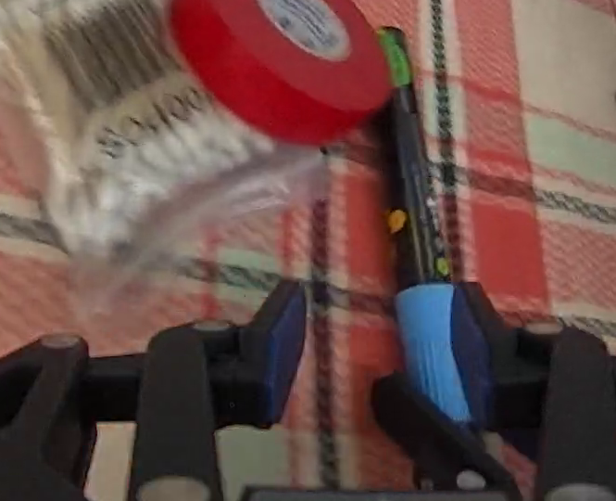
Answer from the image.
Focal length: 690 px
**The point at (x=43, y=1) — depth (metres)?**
0.16

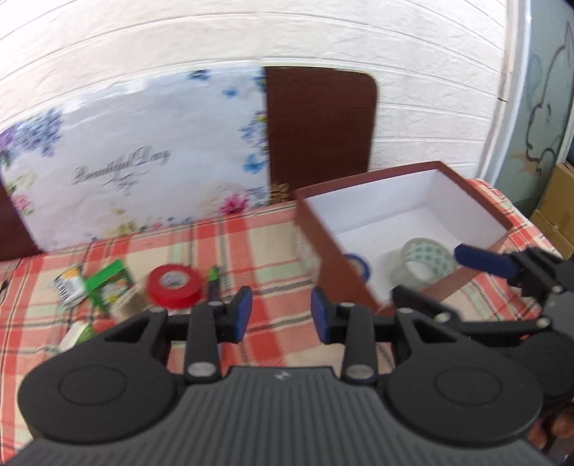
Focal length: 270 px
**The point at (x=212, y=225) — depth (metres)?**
0.42

